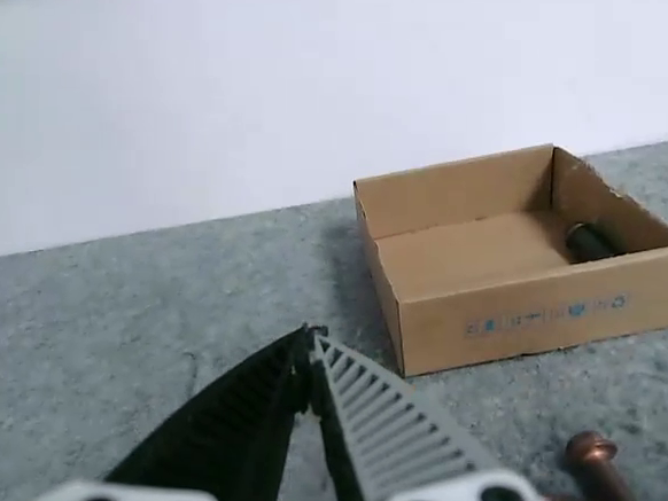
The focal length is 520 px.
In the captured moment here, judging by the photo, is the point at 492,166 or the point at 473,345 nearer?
the point at 473,345

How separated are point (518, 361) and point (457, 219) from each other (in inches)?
5.99

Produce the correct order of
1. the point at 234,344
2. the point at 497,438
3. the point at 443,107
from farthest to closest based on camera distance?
the point at 443,107 > the point at 234,344 > the point at 497,438

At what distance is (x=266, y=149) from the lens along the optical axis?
449 millimetres

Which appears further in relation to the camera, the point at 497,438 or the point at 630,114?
the point at 630,114

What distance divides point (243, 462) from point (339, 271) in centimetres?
29.0

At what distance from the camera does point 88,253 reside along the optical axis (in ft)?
1.500

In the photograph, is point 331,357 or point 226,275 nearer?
point 331,357

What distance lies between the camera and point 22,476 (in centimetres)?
26.4

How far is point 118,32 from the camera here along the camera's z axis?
39.7 centimetres

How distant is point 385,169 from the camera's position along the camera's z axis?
0.465 metres

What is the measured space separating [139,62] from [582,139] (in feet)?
1.247

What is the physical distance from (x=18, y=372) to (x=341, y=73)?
0.316m

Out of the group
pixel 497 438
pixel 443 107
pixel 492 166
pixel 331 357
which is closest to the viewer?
pixel 331 357

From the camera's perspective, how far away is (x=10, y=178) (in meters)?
0.445

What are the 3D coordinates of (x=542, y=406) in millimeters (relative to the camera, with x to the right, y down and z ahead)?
(100, 75, 248)

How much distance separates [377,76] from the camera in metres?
0.425

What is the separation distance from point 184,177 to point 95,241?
105mm

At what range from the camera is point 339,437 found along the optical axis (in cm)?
9.6

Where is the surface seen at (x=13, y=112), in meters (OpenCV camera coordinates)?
(-0.256, -0.110, 0.419)

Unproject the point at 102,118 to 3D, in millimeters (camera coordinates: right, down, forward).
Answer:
(-188, -107, 426)

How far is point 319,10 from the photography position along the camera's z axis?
40.0 cm

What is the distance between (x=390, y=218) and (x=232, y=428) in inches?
12.10
